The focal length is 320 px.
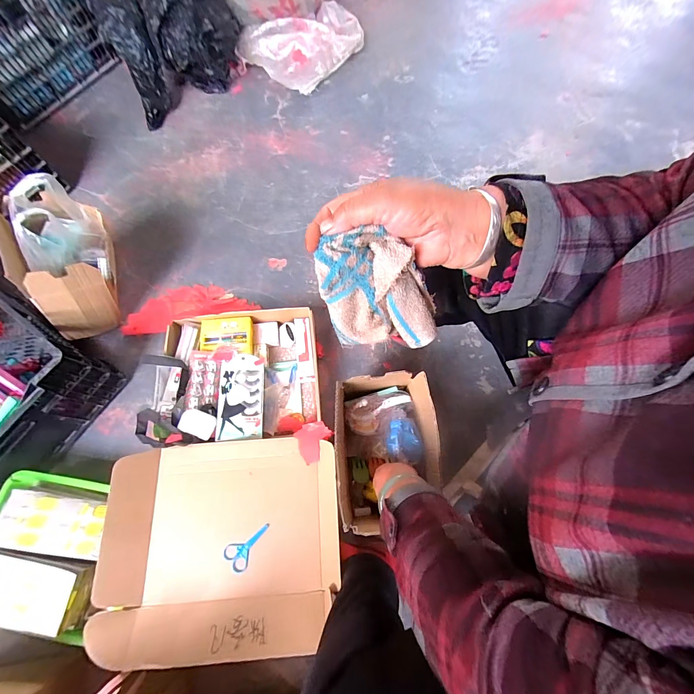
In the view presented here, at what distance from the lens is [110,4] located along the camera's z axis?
103.6cm

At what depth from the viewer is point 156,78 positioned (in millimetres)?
1100

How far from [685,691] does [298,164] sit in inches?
46.13

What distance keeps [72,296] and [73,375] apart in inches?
6.86

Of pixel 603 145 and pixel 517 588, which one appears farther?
pixel 603 145

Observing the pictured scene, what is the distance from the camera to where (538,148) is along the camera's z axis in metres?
1.002

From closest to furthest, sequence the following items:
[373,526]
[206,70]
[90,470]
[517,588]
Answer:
[517,588], [373,526], [90,470], [206,70]

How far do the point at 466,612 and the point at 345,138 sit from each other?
1.213 m

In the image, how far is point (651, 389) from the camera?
0.169 meters

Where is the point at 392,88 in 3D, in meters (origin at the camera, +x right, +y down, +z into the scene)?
(0.164, -0.931, 1.144)

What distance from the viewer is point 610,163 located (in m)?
0.983

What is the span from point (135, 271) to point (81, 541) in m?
0.635

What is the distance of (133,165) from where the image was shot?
1.042 metres

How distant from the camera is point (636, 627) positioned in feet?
0.414

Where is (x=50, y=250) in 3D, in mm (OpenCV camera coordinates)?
(-604, -197, 648)

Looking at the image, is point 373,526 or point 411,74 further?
point 411,74

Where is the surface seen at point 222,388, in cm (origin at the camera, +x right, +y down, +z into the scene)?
(-26.5, 8.8, 68.0)

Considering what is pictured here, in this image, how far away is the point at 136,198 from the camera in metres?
1.001

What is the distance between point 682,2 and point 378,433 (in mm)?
2182

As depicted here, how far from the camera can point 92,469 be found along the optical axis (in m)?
0.703

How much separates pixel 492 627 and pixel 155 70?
5.279 ft

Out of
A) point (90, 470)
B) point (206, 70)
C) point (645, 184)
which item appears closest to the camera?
point (645, 184)
